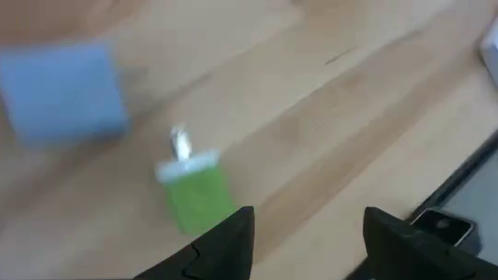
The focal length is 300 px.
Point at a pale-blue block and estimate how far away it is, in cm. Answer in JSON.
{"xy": [60, 81], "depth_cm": 13.3}
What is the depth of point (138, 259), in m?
0.175
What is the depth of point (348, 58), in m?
0.220
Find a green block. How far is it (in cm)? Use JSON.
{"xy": [196, 188], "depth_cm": 15.6}
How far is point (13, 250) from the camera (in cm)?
15.0
